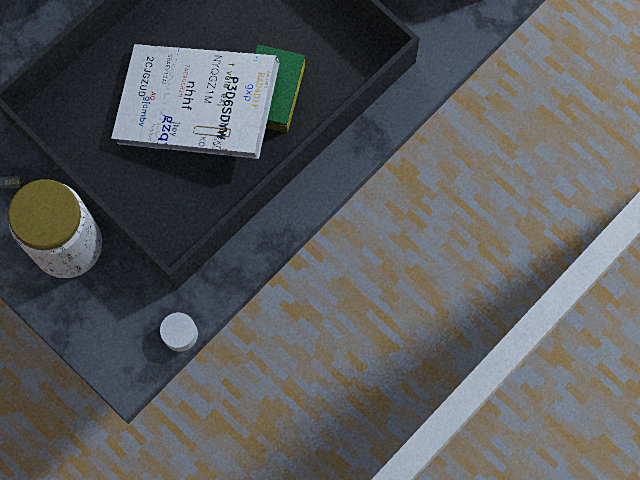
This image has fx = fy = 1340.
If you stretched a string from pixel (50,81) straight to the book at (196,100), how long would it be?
The actual distance between pixel (50,81) and the book at (196,100) is close to 0.19 meters.
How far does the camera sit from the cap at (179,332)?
Along the camera's viewing axis, the cap at (179,332) is 1.52 meters out.
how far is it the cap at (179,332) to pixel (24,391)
Going straight from the cap at (179,332) to pixel (24,391) covers 0.78 meters.
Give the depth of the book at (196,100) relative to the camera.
The book at (196,100) lies at roughly 1.57 meters from the camera.
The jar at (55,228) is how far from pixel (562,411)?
The 3D distance between pixel (562,411) and the jar at (55,228) comes to 1.07 meters.
